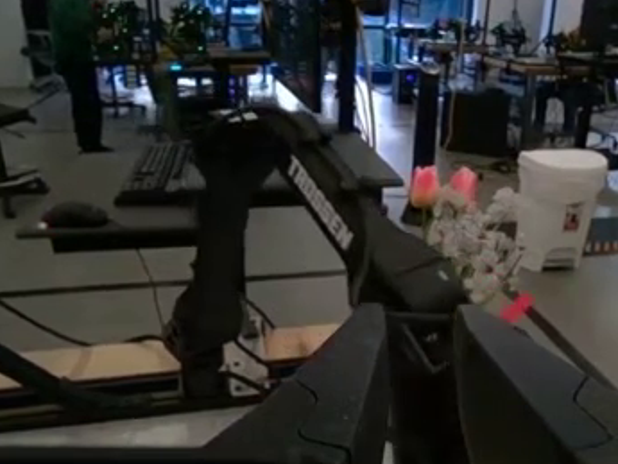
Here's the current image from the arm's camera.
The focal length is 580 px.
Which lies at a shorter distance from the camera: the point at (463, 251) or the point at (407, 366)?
the point at (407, 366)
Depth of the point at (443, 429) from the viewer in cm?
~40.1 cm
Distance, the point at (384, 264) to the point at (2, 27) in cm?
~632.8 cm
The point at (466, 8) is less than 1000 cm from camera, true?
yes
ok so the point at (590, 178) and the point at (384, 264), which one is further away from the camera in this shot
the point at (590, 178)
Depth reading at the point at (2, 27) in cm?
~571.1 cm
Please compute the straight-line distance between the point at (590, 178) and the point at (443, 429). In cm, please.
~287.7 cm
